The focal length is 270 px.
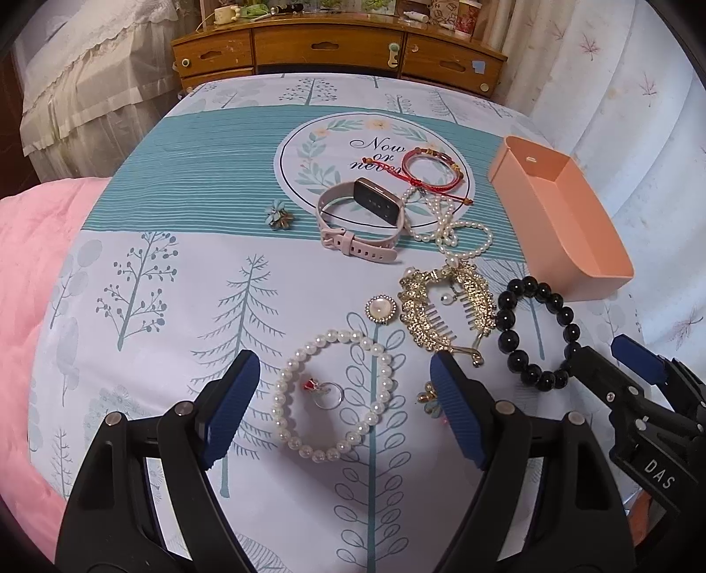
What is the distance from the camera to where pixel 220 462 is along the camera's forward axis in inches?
4.69

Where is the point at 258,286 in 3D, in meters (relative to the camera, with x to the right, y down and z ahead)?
(-0.059, 0.006, 0.177)

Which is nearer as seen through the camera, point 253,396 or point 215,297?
point 253,396

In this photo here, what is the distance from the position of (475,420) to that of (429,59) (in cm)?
96.6

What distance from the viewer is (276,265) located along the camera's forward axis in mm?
186

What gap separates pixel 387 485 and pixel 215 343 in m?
0.137

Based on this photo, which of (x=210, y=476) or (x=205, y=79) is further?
(x=205, y=79)

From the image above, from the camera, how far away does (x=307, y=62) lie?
0.694 m

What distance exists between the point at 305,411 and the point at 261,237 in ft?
0.419

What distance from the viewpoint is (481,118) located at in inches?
13.51

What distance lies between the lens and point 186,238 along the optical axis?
19.4cm

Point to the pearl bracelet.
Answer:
(336, 392)

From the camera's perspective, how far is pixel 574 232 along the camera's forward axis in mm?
229

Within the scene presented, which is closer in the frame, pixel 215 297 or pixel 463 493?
pixel 463 493

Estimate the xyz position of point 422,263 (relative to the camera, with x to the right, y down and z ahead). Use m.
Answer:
(0.056, -0.010, 0.194)

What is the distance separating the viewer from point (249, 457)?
0.404 ft

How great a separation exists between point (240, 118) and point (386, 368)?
33.8 cm

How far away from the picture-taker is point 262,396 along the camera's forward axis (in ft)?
0.467

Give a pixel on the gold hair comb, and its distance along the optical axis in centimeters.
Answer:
(441, 304), 17.8 centimeters
